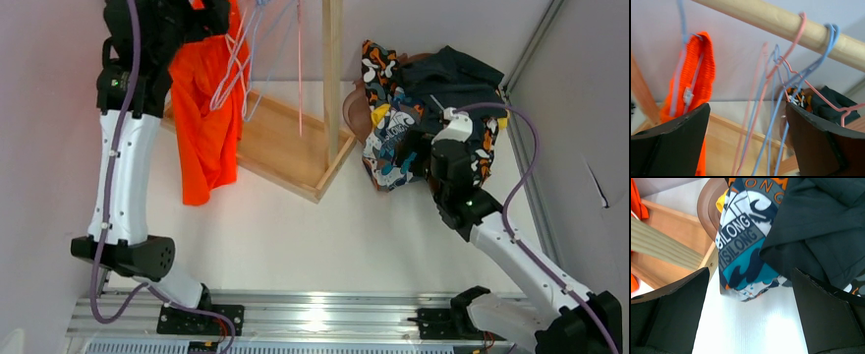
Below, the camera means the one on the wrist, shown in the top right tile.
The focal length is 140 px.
Q: What is the remaining forward travel for the fingers to reach the orange shorts at pixel (691, 84)? No need to be exact.
A: 133 millimeters.
Q: In order to align with the orange shorts at pixel (691, 84), should the arm translate left or right?
A: Left.
